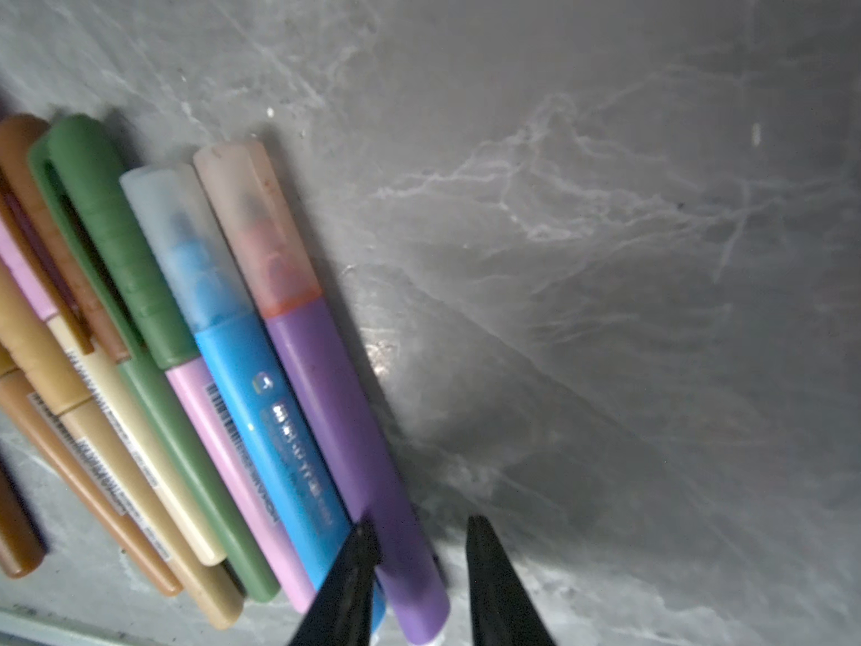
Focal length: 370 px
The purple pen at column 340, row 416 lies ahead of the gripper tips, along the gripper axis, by 0.012 m.
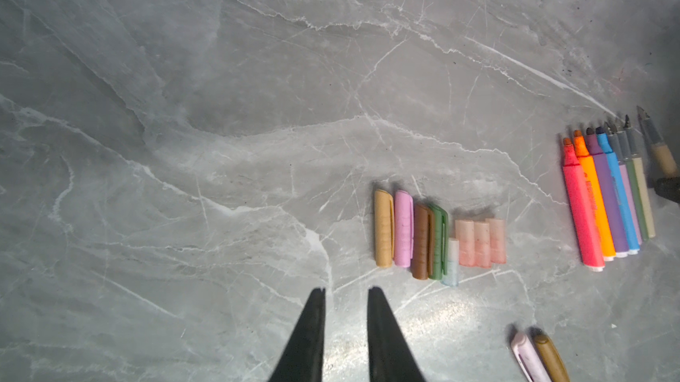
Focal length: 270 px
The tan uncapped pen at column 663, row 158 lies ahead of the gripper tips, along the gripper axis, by 0.198 m.
